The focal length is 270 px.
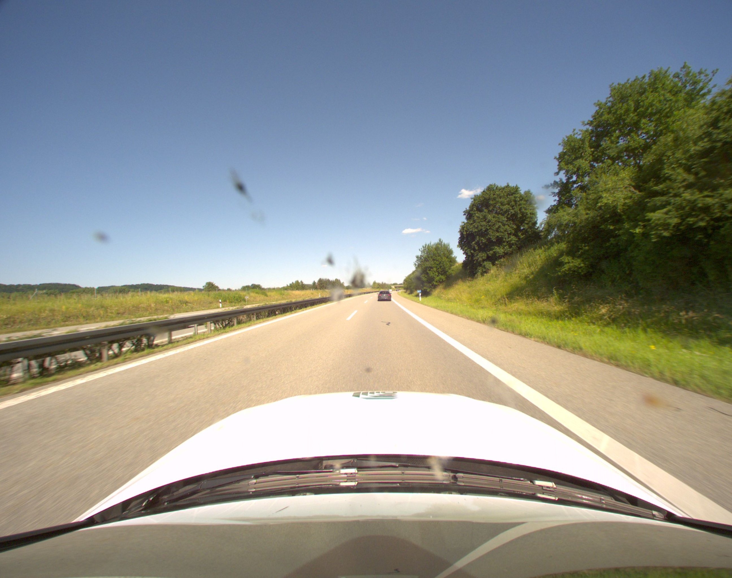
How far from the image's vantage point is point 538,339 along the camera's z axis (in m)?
7.78

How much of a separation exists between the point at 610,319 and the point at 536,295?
6.33 meters

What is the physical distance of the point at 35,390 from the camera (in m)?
4.29

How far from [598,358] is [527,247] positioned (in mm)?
22370

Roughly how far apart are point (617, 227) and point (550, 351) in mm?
9150

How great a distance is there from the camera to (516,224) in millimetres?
30942

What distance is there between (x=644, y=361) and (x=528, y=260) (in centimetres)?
1871

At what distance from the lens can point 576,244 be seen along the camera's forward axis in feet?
44.2

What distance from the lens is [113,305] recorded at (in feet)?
84.0

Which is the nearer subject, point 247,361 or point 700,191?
point 247,361

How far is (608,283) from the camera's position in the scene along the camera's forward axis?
11.9 m

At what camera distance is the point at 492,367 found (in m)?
5.19

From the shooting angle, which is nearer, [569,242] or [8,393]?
[8,393]

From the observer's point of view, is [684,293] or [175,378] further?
[684,293]

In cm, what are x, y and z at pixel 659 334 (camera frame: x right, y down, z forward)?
(811, 132, 771)

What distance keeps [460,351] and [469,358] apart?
50 cm

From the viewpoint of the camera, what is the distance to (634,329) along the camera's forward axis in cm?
858

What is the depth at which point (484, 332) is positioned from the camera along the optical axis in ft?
30.7

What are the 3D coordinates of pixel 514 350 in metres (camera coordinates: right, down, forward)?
(3.46, 1.50, 6.64)

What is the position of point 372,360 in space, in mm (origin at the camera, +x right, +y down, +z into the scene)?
(29, 1545, 5855)

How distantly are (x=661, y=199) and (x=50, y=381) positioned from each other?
51.1 ft

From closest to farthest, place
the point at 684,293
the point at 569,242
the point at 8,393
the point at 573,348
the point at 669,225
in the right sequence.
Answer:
the point at 8,393, the point at 573,348, the point at 669,225, the point at 684,293, the point at 569,242

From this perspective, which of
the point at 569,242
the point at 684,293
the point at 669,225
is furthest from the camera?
the point at 569,242
